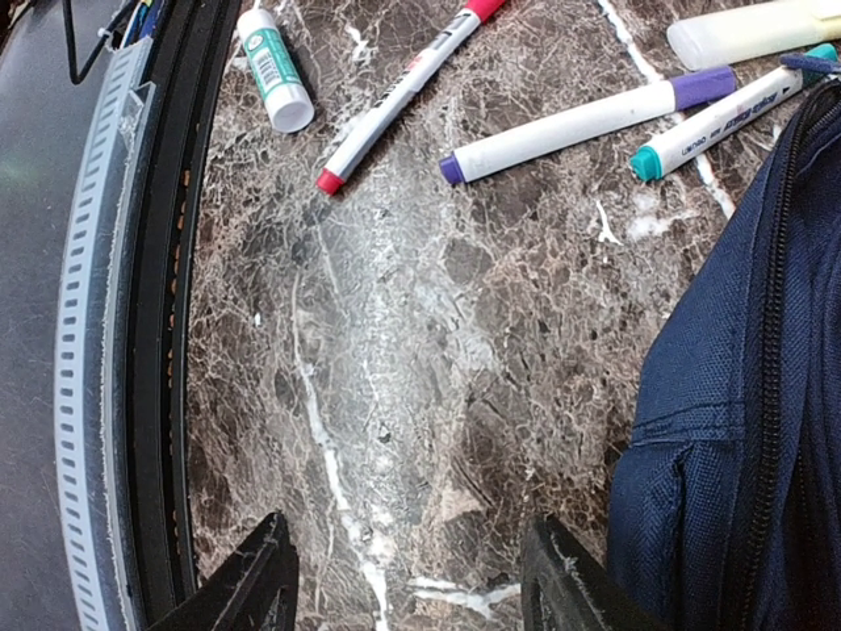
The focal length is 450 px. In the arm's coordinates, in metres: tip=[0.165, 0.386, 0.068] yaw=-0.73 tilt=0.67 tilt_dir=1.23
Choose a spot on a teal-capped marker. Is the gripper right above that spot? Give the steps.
Teal-capped marker: pixel (670, 150)
Spot straight below the gripper: (457, 492)
Error right in the image: about 0.079 m
Error up in the image: about 0.112 m
Image right, in the arm's axes = (cos(yaw), sin(yaw)) = (cos(-0.73), sin(-0.73)) = (0.745, -0.667)
Image up, in the arm's axes = (-sin(yaw), cos(yaw)) = (0.667, 0.745)
Move = error right * image right + error up * image up = 0.079 * (0.745, -0.667) + 0.112 * (0.667, 0.745) = (0.134, 0.031) m
Target = tip + move = (0.165, 0.386) + (0.134, 0.031) = (0.299, 0.417) m
Length of the move = sqrt(0.134^2 + 0.031^2) = 0.138 m
Lined up (within 0.02 m)? 0.138 >= 0.02, so no
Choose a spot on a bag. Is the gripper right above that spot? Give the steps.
Bag: pixel (726, 535)
Spot straight below the gripper: (457, 492)
Error right in the image: about 0.072 m
Error up in the image: about 0.001 m
Image right, in the arm's axes = (cos(yaw), sin(yaw)) = (cos(-0.73), sin(-0.73)) = (0.745, -0.667)
Image up, in the arm's axes = (-sin(yaw), cos(yaw)) = (0.667, 0.745)
Move = error right * image right + error up * image up = 0.072 * (0.745, -0.667) + 0.001 * (0.667, 0.745) = (0.054, -0.047) m
Target = tip + move = (0.165, 0.386) + (0.054, -0.047) = (0.219, 0.339) m
Length of the move = sqrt(0.054^2 + (-0.047)^2) = 0.072 m
Lined up (within 0.02 m)? 0.072 >= 0.02, so no
